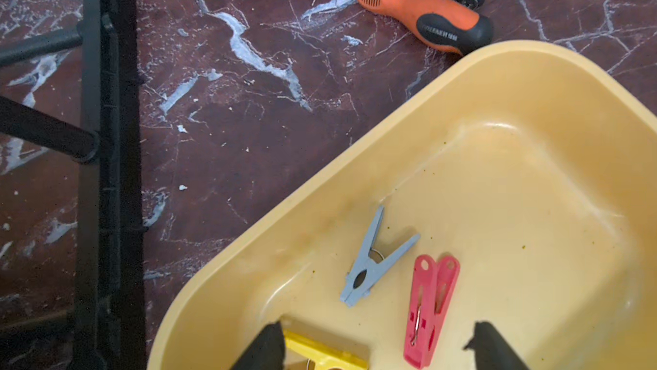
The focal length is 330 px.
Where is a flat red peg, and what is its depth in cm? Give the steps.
Pixel: (427, 311)
Opposite edges: (409, 306), (446, 314)
Size in the image = √((446 - 409)² + (314 - 306)²) = 38 px
Actual size ≈ 2.1 cm
Depth = focal length × actual size / size in the image = 330 × 2.1 / 38 = 18.2 cm
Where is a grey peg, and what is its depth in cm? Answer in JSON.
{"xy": [375, 256], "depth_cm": 19.6}
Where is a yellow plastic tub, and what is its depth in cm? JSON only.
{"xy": [547, 78], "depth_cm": 17.1}
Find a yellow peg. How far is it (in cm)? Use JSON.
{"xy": [326, 363], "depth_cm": 17.5}
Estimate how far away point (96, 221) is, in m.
0.195
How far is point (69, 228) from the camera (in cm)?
22.0
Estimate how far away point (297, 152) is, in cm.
22.5
